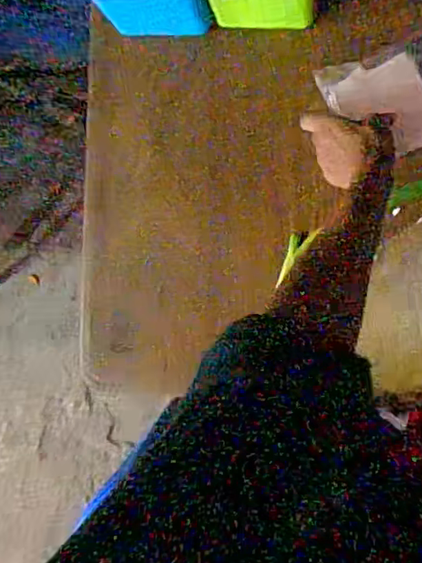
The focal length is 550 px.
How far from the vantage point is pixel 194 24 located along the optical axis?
2.060ft

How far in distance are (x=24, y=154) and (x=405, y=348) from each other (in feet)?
1.52

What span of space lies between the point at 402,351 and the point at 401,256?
0.347 feet

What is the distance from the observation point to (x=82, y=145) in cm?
65.3

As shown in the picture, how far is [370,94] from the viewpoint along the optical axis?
0.61 meters

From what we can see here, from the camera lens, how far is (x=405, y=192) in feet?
1.95

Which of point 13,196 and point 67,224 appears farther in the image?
point 67,224

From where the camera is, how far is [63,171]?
639 mm

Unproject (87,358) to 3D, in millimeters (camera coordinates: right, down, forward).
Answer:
(-146, 91, 675)

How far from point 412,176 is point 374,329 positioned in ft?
0.57

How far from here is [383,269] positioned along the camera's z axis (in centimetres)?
60.9

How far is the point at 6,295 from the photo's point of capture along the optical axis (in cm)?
56.5

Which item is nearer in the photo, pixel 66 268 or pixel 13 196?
pixel 13 196

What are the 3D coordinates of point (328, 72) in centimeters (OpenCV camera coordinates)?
(13.4, -23.9, 61.4)

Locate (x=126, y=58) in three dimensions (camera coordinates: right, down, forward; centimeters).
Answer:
(-11.1, -29.2, 71.5)

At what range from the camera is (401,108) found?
601 mm

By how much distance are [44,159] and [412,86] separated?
42.1 centimetres

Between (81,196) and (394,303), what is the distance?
1.286 feet

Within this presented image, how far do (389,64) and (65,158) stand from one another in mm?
387

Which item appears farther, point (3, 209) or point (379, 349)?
point (379, 349)

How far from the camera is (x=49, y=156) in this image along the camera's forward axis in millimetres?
621
